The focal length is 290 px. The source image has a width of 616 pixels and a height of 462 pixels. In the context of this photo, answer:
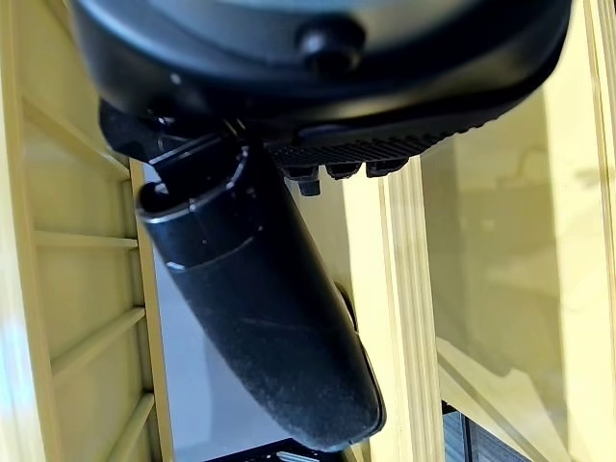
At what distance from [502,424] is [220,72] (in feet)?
2.64

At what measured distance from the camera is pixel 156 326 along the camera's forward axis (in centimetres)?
55.2

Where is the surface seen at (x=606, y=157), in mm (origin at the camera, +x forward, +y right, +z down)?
(397, 417, -115)

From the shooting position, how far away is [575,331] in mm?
455

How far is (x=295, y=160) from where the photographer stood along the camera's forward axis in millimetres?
81

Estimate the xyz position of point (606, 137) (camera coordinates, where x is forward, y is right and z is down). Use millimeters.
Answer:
(394, 414, -143)

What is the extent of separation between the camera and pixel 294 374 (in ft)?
0.23

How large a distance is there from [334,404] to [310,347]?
23 millimetres

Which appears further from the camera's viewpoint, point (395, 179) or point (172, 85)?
point (395, 179)

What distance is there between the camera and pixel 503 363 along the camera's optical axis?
0.58 m

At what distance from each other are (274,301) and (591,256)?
0.56 m

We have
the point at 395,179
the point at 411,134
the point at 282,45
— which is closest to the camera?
the point at 282,45

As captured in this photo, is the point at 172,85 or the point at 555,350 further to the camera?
the point at 555,350

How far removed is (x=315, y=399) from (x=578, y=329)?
57.2 cm

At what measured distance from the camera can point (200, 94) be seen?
4.7 cm

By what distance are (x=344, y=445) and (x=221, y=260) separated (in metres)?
0.07

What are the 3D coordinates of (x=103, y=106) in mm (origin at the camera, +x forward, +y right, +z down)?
(53, -37, -25)

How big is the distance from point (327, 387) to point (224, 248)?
46 mm

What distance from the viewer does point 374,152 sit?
0.08 meters

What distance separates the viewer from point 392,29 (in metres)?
0.04

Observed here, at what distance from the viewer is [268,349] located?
2.65 inches

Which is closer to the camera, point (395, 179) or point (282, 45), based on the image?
point (282, 45)

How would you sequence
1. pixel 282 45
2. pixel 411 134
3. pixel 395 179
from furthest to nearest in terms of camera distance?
pixel 395 179, pixel 411 134, pixel 282 45
